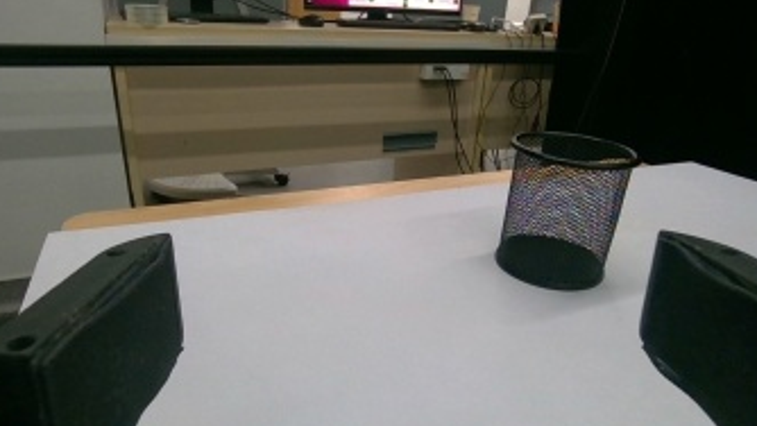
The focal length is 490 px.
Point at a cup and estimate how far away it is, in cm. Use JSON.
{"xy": [570, 166], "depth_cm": 32.2}
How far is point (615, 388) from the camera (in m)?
0.265
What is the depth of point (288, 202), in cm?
55.2
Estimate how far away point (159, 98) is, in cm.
135.2
